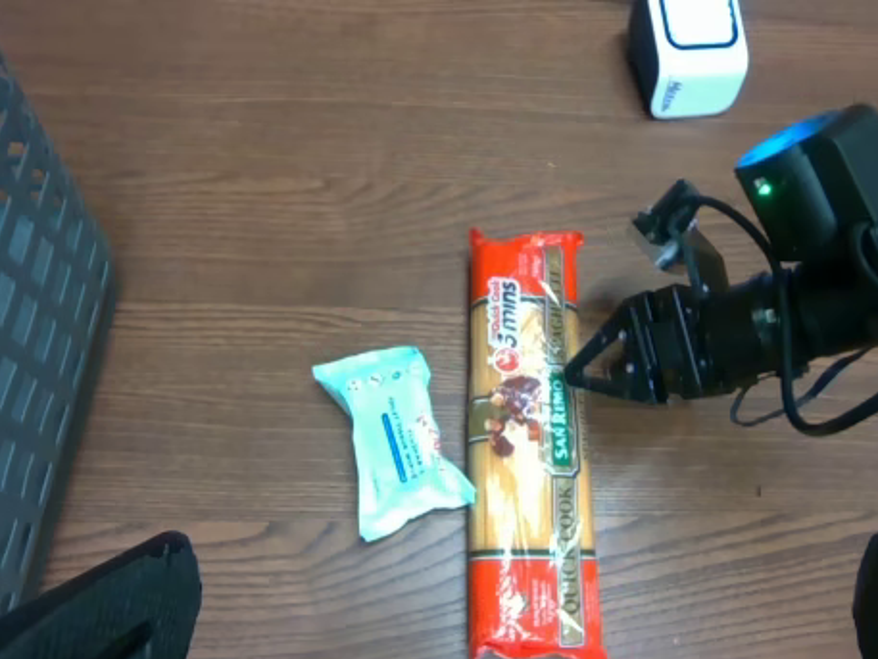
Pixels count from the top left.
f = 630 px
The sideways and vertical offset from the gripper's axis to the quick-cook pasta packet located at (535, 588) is 1.2cm right and 23.2cm down.
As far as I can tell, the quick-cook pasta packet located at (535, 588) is 38.6cm from the camera.
